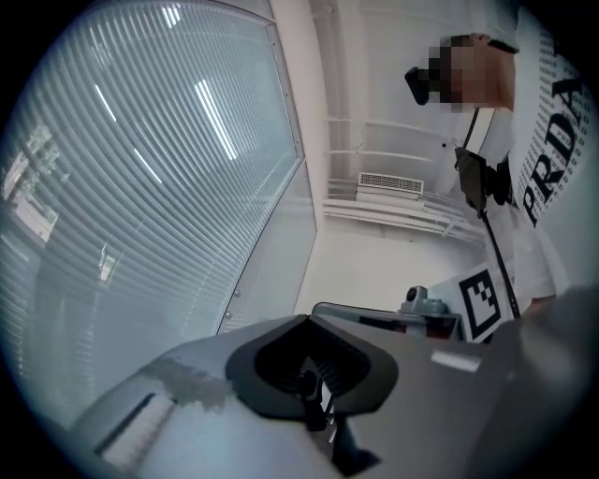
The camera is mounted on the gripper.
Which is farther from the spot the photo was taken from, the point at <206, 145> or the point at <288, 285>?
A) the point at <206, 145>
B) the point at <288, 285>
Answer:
B
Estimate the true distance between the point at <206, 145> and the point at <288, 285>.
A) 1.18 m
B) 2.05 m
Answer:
A
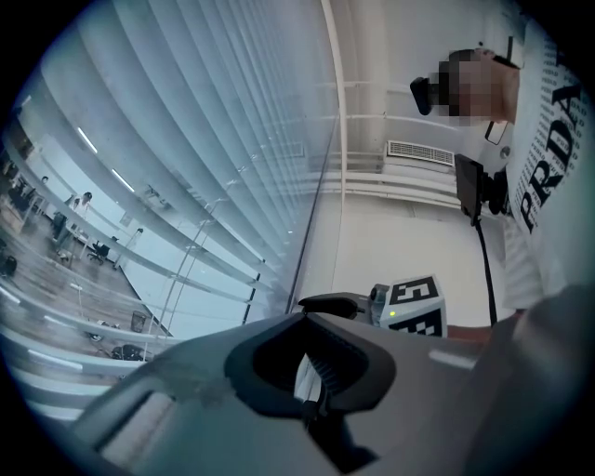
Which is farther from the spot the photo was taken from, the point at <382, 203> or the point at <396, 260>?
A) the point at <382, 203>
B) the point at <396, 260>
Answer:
A
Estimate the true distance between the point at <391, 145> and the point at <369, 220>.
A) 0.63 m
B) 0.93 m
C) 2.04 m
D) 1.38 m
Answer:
B
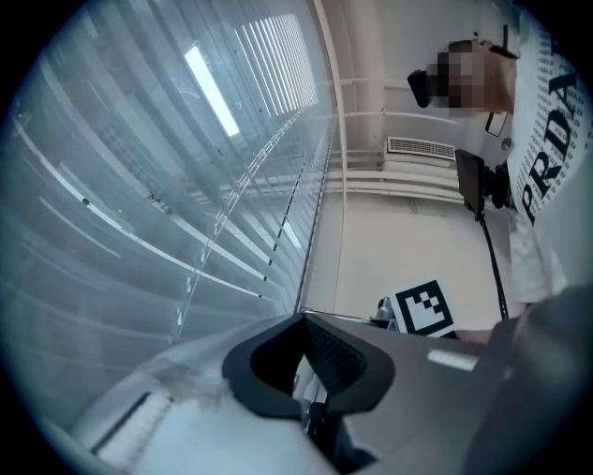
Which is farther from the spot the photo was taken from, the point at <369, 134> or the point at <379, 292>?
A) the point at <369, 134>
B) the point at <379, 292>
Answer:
A
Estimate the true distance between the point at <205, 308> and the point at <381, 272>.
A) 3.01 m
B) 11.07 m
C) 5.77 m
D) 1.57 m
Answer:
D
